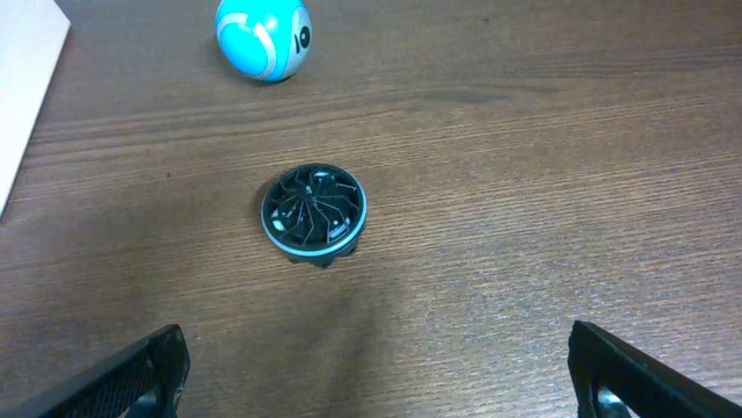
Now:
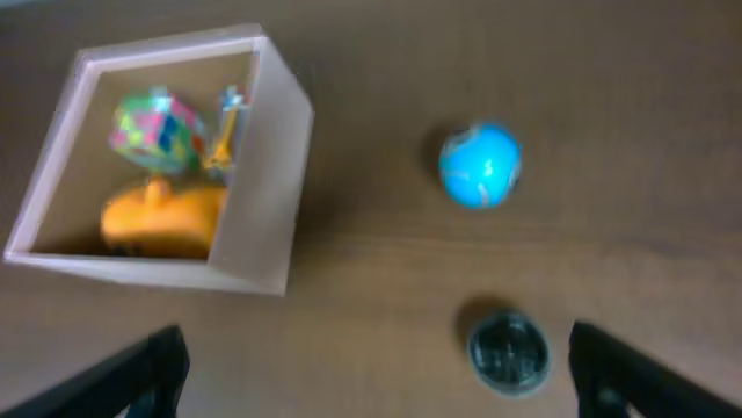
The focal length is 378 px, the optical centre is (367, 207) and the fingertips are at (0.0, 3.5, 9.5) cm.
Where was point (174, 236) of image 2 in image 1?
out of view
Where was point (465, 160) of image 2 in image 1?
[237, 1]
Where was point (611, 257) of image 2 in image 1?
[420, 110]
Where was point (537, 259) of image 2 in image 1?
[345, 125]
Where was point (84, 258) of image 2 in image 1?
out of view
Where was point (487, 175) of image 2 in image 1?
[271, 27]
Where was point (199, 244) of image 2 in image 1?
out of view
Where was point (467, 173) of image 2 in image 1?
[243, 14]
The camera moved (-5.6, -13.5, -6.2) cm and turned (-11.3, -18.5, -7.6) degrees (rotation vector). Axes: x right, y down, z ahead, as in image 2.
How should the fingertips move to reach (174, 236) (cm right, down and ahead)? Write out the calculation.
In image 1: out of view, so can't triangulate
Depth ≈ 30.7 cm
Right of the camera = (x - centre x) × depth / focal length = (174 - 367) × 30.7 / 378 = -15.7 cm
Down from the camera = (y - centre y) × depth / focal length = (236 - 207) × 30.7 / 378 = 2.4 cm
From the fingertips = (right, down, depth) - fingertips = (-15.7, 2.4, 30.7) - (0.0, 3.5, 9.5) = (-15.7, -1.1, 21.2) cm
Between the fingers? no
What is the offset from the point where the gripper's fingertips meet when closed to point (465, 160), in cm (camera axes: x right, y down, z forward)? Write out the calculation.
In image 1: (237, 1)
Lens distortion: small
With the camera's turn undone = (237, 1) rotated by (11.3, 18.5, 7.6) degrees = (391, -105)
Disparity in y = -105 - 160 = -265 px
Pixels from centre = -105 - 207 = -312 px
Depth = (focal length × move down - pixels from centre × move ahead) / disparity = (378 × (-13.5) - (-312) × (-6.2)) / (-265) = (-5103 - 1934.4) / (-265) = -7037.4 / (-265) = 26.6 cm
Right of the camera = (x - centre x) × depth / focal length = (465 - 367) × 26.6 / 378 = 6.9 cm
Down from the camera = (y - centre y) × depth / focal length = (160 - 207) × 26.6 / 378 = -3.3 cm
From the fingertips = (right, down, depth) - fingertips = (6.9, -3.3, 26.6) - (0.0, 3.5, 9.5) = (6.9, -6.8, 17.1) cm
Between the fingers? no
